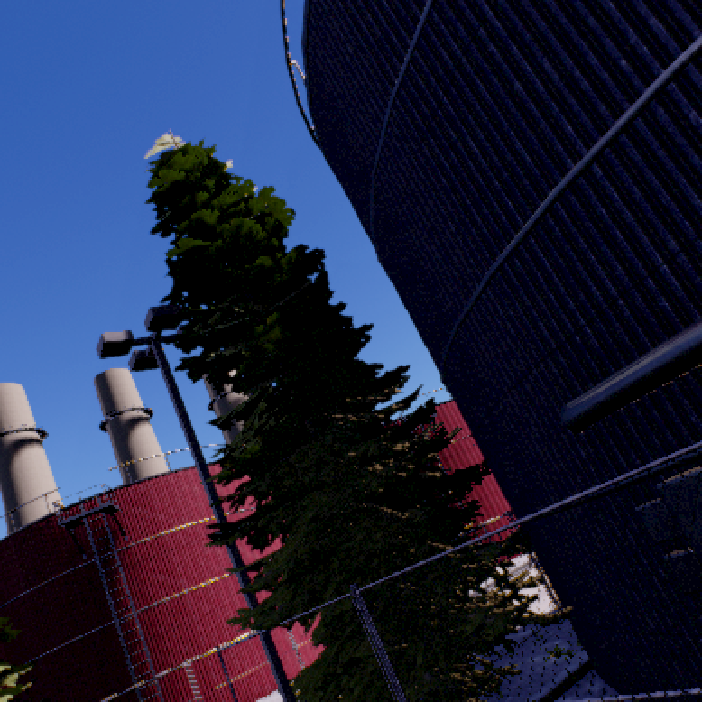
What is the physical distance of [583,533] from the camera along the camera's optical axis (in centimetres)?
766

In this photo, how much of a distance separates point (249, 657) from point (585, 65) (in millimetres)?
28574

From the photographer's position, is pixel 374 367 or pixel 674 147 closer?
pixel 674 147

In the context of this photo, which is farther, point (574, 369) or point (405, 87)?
point (405, 87)

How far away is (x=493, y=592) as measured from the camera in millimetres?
11252

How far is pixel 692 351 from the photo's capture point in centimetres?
522

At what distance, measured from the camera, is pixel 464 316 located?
882cm

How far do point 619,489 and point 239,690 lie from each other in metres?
25.6

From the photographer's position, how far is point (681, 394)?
5792 millimetres

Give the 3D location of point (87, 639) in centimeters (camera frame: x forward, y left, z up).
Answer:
(2578, 1243, -1368)

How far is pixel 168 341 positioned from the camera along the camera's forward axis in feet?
42.3

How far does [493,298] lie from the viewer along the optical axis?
26.2 feet

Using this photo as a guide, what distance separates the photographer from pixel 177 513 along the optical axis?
29.2 meters

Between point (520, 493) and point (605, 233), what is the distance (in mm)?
4719

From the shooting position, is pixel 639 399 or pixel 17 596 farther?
pixel 17 596

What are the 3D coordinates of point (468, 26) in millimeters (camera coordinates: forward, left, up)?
(7289, -1382, 3796)

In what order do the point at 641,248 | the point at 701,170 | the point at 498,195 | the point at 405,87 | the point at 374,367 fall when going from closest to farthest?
the point at 701,170 → the point at 641,248 → the point at 498,195 → the point at 405,87 → the point at 374,367

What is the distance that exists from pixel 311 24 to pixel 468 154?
489 cm

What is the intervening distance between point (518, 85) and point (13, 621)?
31.9 meters

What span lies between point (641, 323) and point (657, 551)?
8.63 ft

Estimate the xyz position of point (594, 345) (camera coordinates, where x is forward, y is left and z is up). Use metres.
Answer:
(6.61, -2.74, 0.03)

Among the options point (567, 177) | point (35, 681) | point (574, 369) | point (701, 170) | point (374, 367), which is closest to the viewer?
point (701, 170)

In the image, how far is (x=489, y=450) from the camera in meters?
10.1
